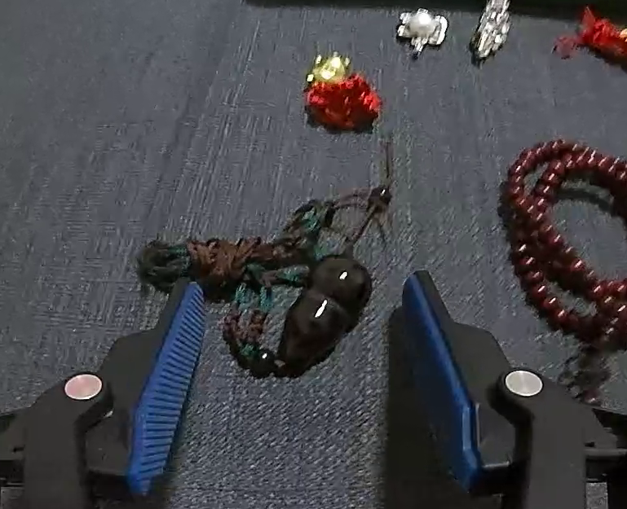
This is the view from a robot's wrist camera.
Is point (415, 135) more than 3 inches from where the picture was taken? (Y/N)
Y.
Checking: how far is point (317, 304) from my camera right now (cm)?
Approximately 12.3 centimetres.
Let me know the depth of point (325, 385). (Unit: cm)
Approximately 12.4 centimetres.
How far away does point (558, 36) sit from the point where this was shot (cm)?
Approximately 19.1 centimetres.
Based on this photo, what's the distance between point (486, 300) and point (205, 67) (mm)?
Approximately 131 millimetres.
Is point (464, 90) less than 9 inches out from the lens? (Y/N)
Y.
